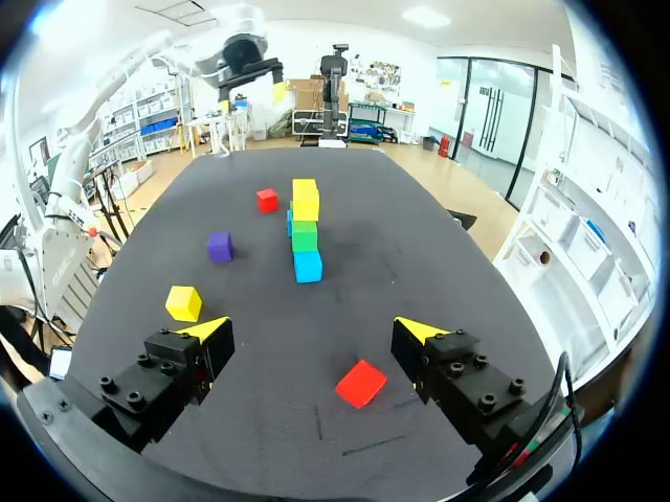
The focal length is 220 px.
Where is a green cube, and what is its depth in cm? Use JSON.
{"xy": [304, 232], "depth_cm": 25.9}
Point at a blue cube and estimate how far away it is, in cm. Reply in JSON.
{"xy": [308, 264], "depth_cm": 26.1}
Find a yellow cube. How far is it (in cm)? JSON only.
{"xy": [184, 302], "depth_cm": 19.8}
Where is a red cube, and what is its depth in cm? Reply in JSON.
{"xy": [359, 386], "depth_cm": 15.0}
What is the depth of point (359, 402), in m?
0.142
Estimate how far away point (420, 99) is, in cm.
402.2
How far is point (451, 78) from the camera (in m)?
3.210
